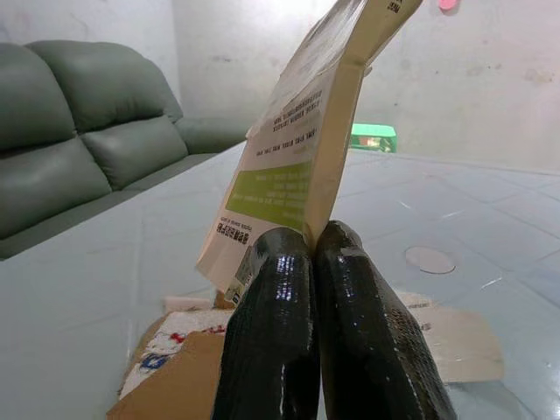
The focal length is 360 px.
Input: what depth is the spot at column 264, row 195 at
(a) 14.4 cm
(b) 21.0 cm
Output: a
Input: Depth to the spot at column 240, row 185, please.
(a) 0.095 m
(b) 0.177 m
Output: b
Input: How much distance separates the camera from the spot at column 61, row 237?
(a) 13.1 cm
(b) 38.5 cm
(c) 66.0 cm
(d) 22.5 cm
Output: b
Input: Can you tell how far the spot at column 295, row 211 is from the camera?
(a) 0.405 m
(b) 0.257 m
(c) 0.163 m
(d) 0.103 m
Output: d
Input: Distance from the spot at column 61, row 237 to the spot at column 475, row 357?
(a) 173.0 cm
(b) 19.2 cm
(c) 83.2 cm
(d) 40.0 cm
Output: d
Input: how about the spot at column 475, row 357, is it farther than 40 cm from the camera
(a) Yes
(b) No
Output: b
